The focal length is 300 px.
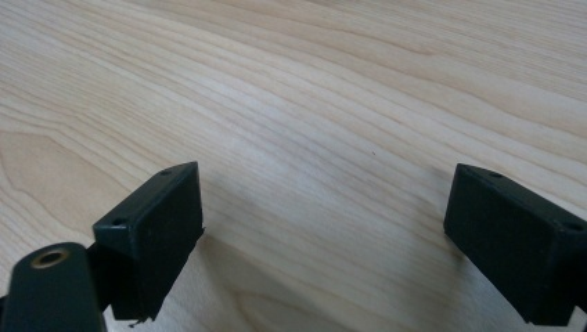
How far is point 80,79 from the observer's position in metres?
0.14

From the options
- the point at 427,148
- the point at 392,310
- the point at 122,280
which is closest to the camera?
the point at 122,280

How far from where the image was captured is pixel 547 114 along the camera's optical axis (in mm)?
119

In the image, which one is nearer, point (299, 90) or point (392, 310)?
point (392, 310)

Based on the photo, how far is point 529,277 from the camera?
0.205 ft

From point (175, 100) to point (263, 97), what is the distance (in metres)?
0.04

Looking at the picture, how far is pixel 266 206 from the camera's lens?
10.7cm

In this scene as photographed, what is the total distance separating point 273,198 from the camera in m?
0.11

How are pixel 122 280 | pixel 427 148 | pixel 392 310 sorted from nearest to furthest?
pixel 122 280, pixel 392 310, pixel 427 148

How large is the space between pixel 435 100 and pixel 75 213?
5.79 inches

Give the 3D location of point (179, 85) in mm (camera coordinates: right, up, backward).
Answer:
(-52, 37, -137)

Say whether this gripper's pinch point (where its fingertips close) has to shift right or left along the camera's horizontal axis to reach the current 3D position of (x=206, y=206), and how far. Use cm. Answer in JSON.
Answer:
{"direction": "left", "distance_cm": 4.0}

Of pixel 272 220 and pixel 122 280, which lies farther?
pixel 272 220

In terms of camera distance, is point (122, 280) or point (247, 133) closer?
point (122, 280)

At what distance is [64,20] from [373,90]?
0.561 ft

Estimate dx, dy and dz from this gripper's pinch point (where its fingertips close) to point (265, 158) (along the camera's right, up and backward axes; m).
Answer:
(-0.020, 0.009, -0.004)

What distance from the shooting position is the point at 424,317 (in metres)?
0.09

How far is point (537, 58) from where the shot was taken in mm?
133

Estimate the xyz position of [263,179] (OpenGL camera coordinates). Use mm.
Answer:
(-11, -5, -112)

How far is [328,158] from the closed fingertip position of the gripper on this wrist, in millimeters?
11

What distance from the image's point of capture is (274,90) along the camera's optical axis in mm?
132

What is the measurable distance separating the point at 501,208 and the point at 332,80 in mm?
85

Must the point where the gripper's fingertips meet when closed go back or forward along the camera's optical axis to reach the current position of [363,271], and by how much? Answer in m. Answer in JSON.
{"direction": "back", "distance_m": 0.018}

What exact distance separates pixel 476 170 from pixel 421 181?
2.8 cm

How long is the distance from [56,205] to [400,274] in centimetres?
12.5

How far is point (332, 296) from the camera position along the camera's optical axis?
0.09 meters

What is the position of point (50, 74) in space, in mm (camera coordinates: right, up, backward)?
(-118, 45, -145)
